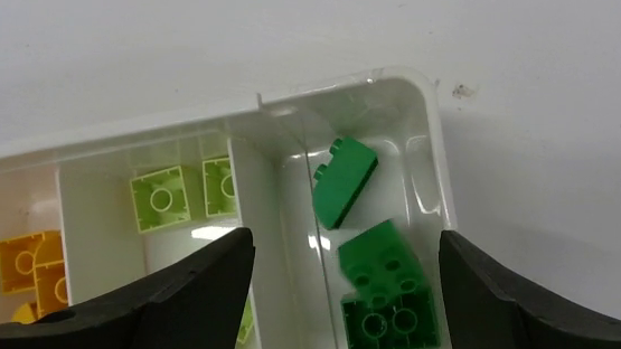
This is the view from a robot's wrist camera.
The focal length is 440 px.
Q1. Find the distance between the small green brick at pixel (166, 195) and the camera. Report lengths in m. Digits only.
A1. 0.251

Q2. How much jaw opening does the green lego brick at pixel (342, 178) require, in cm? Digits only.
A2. 2.6

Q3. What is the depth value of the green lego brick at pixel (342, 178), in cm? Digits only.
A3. 22.8

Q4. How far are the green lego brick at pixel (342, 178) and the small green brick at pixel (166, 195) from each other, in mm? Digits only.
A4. 105

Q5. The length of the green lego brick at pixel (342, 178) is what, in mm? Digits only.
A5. 44

